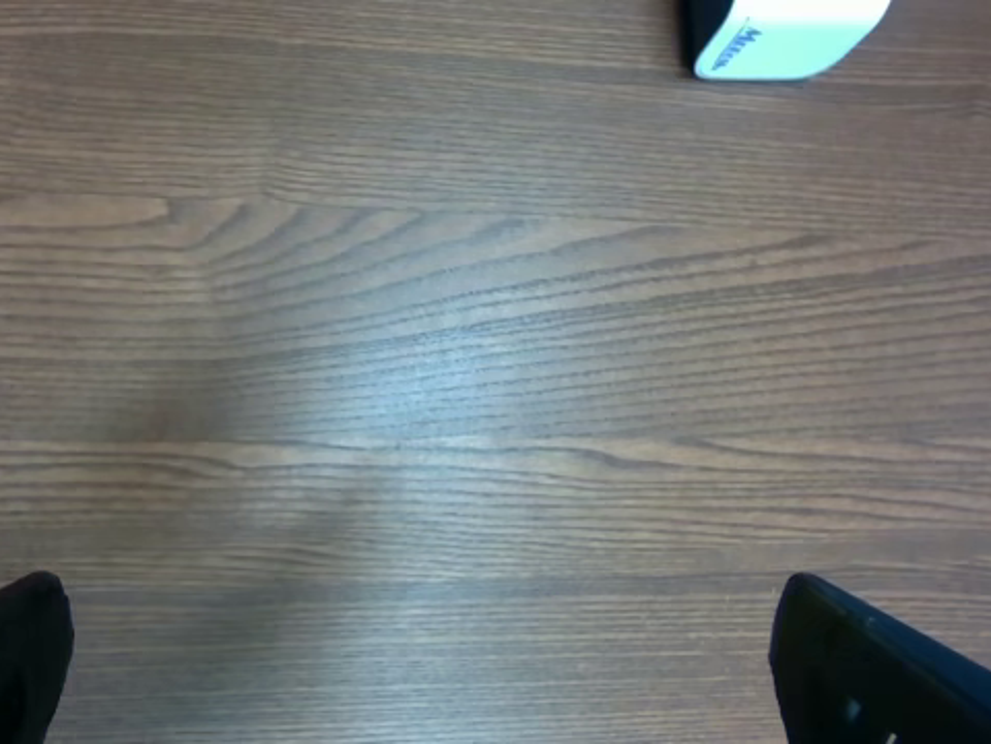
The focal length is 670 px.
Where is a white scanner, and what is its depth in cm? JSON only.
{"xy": [762, 40], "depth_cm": 35.5}
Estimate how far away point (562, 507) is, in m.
0.353
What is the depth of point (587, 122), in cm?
37.5
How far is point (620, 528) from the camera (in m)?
0.357
